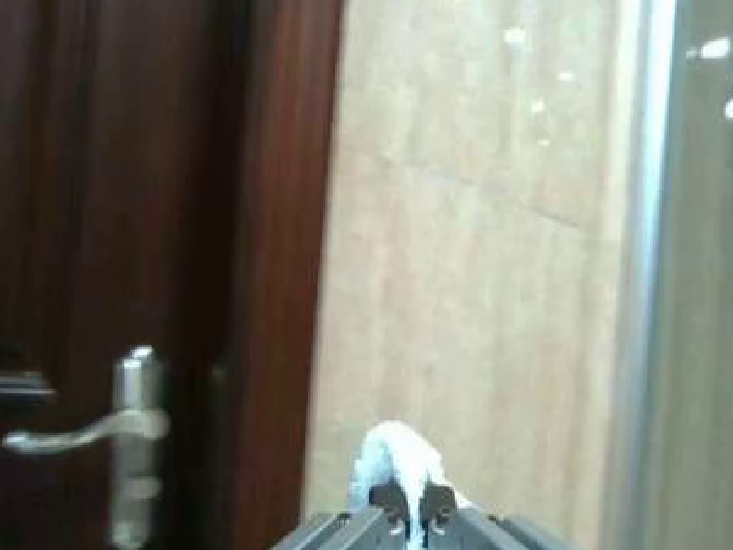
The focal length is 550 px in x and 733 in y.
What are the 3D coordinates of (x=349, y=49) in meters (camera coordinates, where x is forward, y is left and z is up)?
(0.539, 0.015, 0.161)

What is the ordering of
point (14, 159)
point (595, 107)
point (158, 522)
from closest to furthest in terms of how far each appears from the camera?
point (14, 159)
point (158, 522)
point (595, 107)

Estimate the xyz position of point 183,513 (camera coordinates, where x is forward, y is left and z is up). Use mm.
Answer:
(518, 173, -170)

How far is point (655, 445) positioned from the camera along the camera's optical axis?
2.434 feet

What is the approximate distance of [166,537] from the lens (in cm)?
52.5

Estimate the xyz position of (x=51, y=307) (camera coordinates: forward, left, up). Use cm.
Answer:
(48.6, 27.3, -2.2)

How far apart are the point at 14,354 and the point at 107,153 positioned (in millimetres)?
152

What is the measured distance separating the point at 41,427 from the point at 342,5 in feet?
1.27

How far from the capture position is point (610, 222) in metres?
0.77

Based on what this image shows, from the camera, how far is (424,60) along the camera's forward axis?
589 millimetres

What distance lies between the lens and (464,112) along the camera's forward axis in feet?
2.03

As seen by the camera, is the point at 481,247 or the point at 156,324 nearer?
the point at 156,324

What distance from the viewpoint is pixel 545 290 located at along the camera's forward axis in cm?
69.4

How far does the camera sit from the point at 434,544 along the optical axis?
16.7 cm

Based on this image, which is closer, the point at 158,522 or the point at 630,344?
the point at 158,522

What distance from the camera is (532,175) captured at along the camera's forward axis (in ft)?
2.23

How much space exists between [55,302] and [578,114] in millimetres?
628

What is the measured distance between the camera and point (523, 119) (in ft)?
2.21

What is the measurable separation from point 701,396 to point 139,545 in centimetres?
68.5

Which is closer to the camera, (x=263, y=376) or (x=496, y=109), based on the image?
(x=263, y=376)

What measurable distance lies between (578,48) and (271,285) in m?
0.49

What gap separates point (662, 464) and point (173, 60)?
71.0 centimetres

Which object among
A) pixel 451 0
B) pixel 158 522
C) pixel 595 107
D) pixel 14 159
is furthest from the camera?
pixel 595 107
